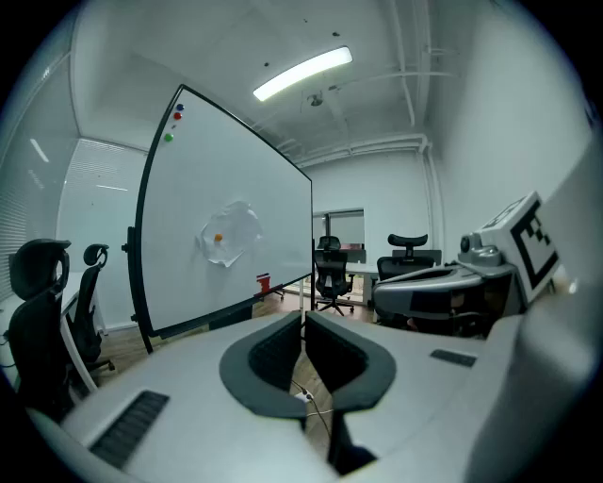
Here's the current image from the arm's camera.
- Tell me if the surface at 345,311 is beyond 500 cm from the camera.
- no
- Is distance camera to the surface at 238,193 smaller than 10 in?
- no
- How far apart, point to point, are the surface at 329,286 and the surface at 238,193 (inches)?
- 68.0 in
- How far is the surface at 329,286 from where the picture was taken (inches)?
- 76.2 in
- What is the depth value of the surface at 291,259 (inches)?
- 38.9 in
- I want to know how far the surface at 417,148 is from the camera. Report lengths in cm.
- 186.4 cm
